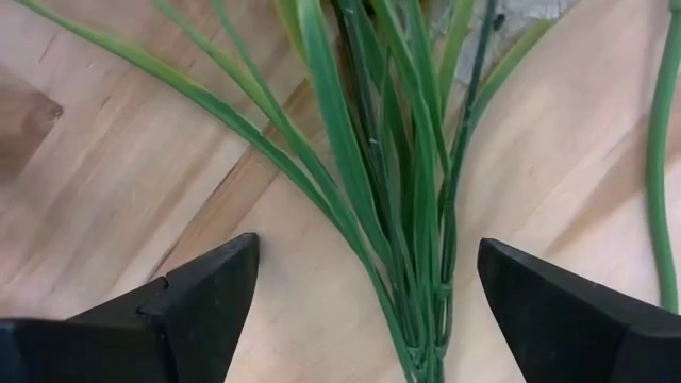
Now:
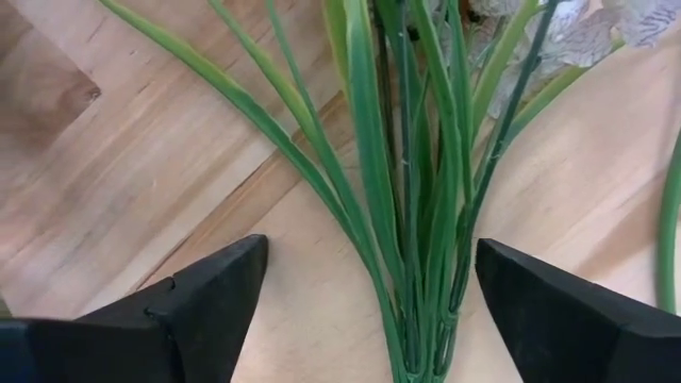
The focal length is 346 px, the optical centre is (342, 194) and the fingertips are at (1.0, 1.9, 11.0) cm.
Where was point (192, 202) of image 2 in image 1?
[172, 208]
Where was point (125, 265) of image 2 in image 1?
[117, 278]
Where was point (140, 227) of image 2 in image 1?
[127, 239]
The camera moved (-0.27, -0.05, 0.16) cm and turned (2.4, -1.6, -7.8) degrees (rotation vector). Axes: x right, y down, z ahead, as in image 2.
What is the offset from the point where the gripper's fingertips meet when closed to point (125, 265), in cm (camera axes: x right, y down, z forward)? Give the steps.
Match in image 1: (117, 278)
Lens distortion: small
With the camera's turn undone = (117, 278) rotated by (-2.4, 1.6, 7.8) degrees = (118, 261)
Parallax in x = 118 - 125 = -7 px, too small to triangulate
Depth by eye ≈ 9.2 cm
Right of the camera = (x - centre x) × depth / focal length = (125 - 342) × 9.2 / 346 = -5.8 cm
Down from the camera = (y - centre y) × depth / focal length = (265 - 194) × 9.2 / 346 = 1.9 cm
From the fingertips = (right, down, depth) - fingertips = (-5.8, 1.9, 9.2) - (1.0, 1.9, 11.0) = (-6.8, 0.0, -1.8) cm
Between the fingers? no
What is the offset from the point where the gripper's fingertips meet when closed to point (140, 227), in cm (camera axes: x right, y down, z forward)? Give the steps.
Match in image 1: (127, 239)
Lens distortion: small
With the camera's turn undone = (127, 239) rotated by (-2.4, 1.6, 7.8) degrees = (134, 224)
Parallax in x = 134 - 140 = -6 px, too small to triangulate
Depth by eye ≈ 9.1 cm
Right of the camera = (x - centre x) × depth / focal length = (140 - 342) × 9.1 / 346 = -5.3 cm
Down from the camera = (y - centre y) × depth / focal length = (227 - 194) × 9.1 / 346 = 0.9 cm
From the fingertips = (right, down, depth) - fingertips = (-5.3, 0.9, 9.1) - (1.0, 1.9, 11.0) = (-6.3, -1.0, -1.9) cm
Between the fingers? no
